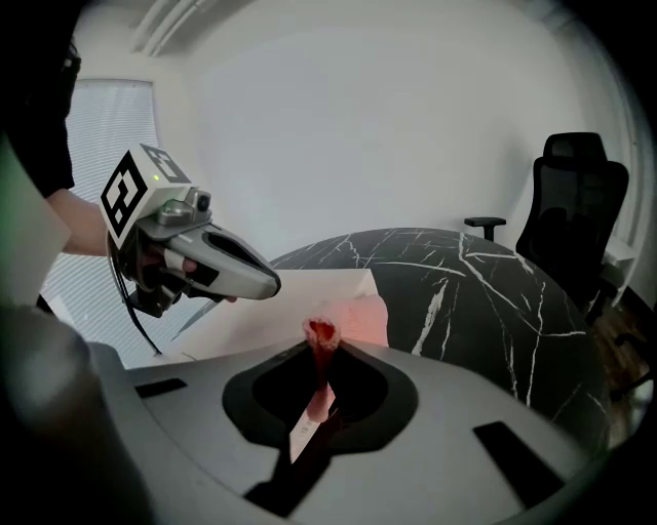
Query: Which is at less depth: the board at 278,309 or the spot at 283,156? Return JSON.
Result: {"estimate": "board at 278,309"}
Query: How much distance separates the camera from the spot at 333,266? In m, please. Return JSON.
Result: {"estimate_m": 0.388}
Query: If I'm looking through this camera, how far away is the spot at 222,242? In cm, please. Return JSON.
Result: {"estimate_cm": 15.2}
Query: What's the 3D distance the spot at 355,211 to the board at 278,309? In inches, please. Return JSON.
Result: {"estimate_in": 28.2}
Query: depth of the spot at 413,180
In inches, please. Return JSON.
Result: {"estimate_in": 25.7}
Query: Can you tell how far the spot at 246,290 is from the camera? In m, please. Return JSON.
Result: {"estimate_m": 0.128}
